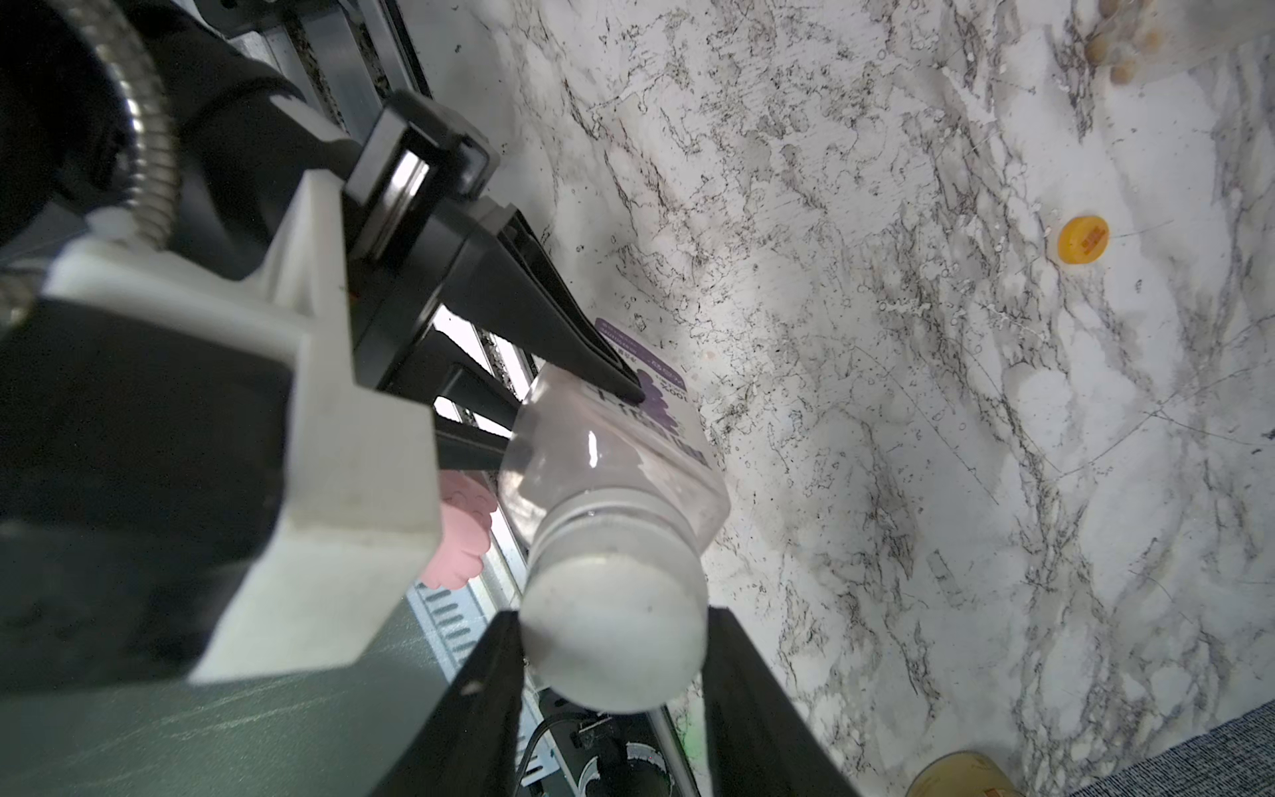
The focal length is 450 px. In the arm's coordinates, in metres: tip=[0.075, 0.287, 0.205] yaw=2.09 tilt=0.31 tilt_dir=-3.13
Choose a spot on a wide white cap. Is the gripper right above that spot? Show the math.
Wide white cap: pixel (613, 619)
Where the gripper would land: (623, 641)
Gap right in the image ~ -0.003 m
Gap up in the image ~ 0.010 m
Image right, in the arm's axes = (cos(yaw), sin(yaw)) = (cos(2.09), sin(2.09)) = (-0.496, 0.868)
Image up, in the arm's axes = (-sin(yaw), cos(yaw)) = (-0.868, -0.496)
Move = gap right * image right + gap up * image up = -0.003 * (-0.496, 0.868) + 0.010 * (-0.868, -0.496) = (-0.007, -0.008) m
Goal = tip + move = (0.075, 0.287) + (-0.007, -0.008) = (0.068, 0.279) m
Distance to move = sqrt((-0.007)**2 + (-0.008)**2) = 0.011 m
Lined up (within 0.02 m)? 0.011 < 0.02, so yes
